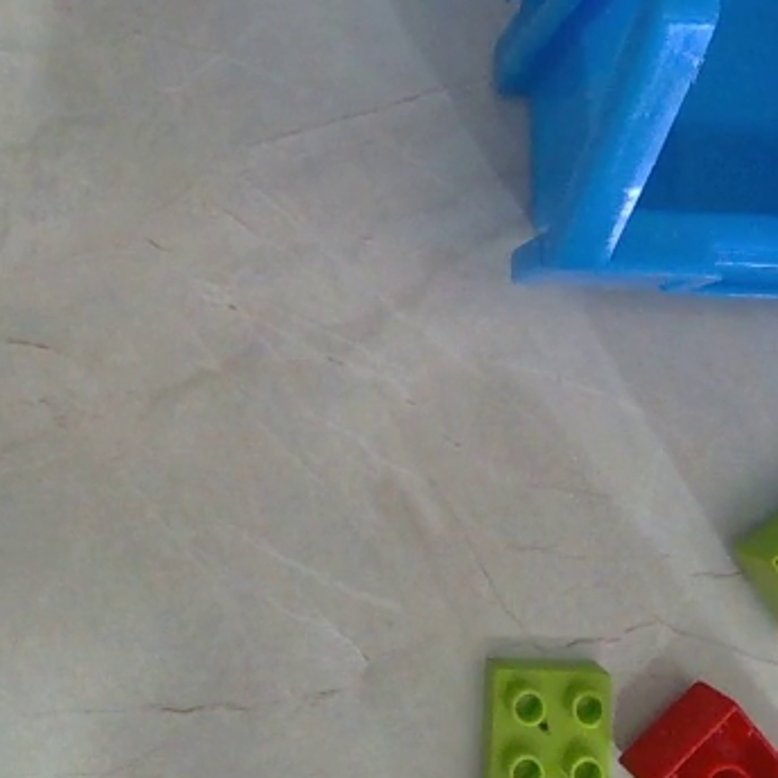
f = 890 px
Suppose the red rectangular plastic brick located at column 702, row 758 were carried across to the other side of the gripper. Would the gripper then be to the right of it, as the camera sees it?
yes
Does the lime-green studded rectangular plastic brick located at column 548, row 709 sit sideways between the red rectangular plastic brick located at column 702, row 758 and the image's left edge?
yes
